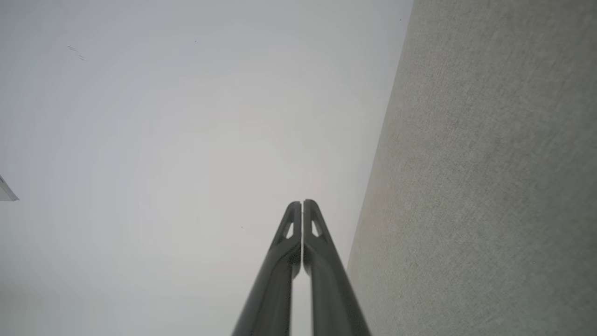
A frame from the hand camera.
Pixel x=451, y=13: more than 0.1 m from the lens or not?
yep
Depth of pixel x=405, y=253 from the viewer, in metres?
roughly 0.287 m
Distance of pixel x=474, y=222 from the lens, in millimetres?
roughly 175 mm
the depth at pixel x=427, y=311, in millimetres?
roughly 234 mm
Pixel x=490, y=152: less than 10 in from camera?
yep
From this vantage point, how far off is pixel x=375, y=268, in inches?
roughly 16.1 in
